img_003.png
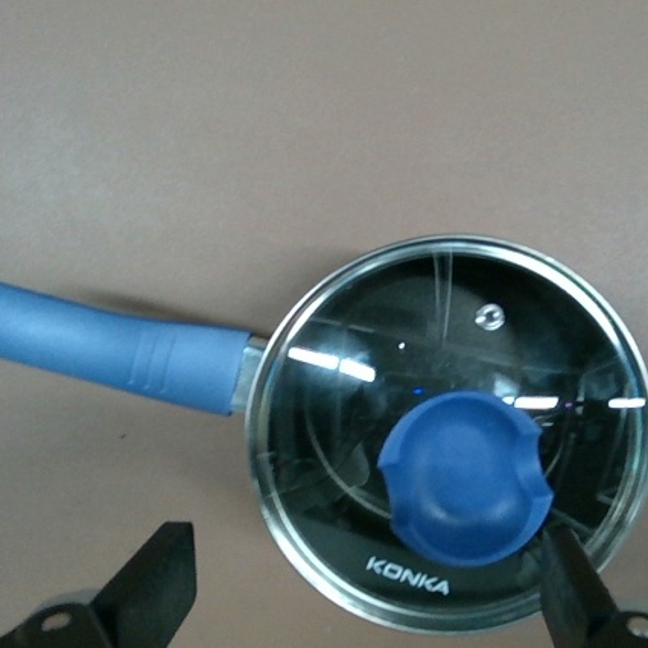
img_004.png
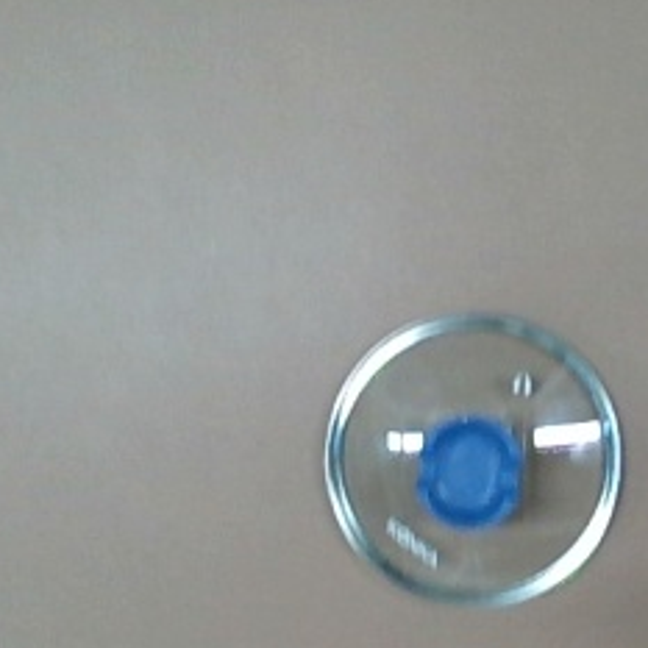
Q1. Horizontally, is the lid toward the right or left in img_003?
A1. right

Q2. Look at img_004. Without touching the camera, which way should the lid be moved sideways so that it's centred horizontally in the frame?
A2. left

